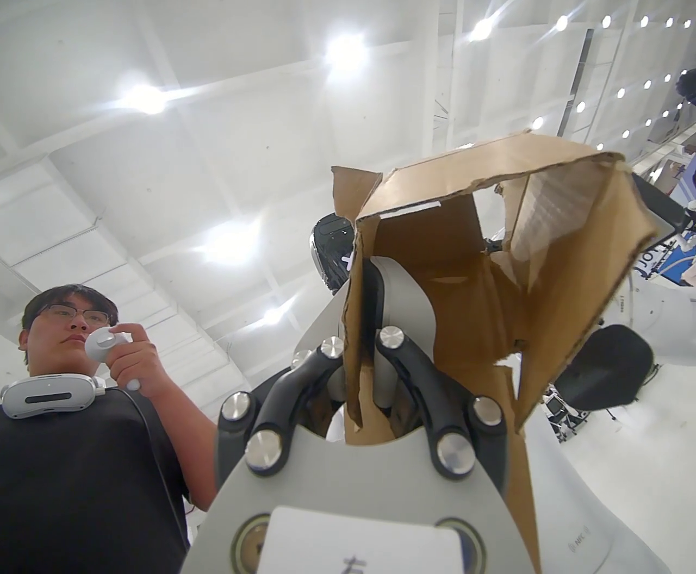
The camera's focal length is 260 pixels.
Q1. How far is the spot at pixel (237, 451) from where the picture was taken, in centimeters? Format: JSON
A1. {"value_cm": 6.1}

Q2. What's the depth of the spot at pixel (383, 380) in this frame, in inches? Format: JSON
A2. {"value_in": 3.4}

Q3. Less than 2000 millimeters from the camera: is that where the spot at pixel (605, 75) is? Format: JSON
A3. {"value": false}

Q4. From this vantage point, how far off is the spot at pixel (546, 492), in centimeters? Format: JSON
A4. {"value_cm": 34.6}

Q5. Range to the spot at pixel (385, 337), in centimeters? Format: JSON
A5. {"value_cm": 8.7}

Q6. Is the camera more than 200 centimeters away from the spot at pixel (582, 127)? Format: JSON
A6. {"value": true}

